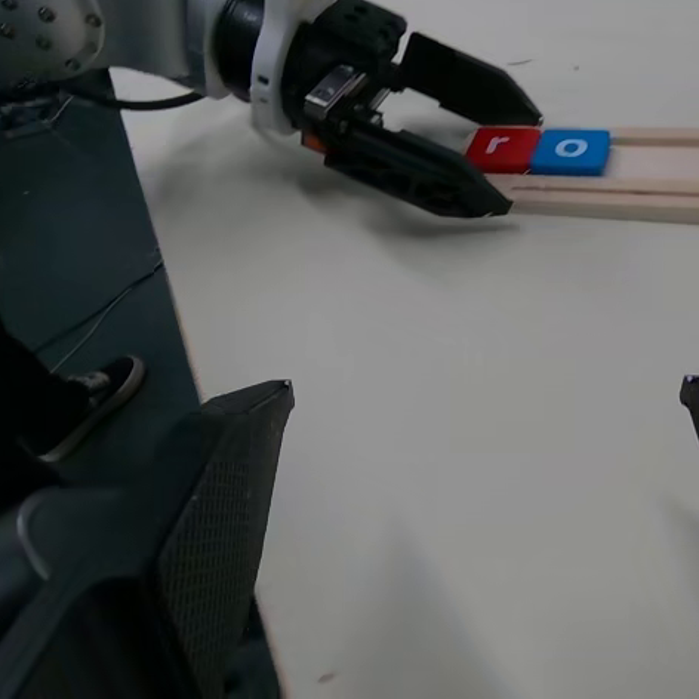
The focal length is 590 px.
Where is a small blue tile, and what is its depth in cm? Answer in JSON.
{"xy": [567, 151], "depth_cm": 26.3}
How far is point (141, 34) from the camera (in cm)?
24.8
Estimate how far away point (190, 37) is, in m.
0.254
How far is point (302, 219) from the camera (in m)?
0.285
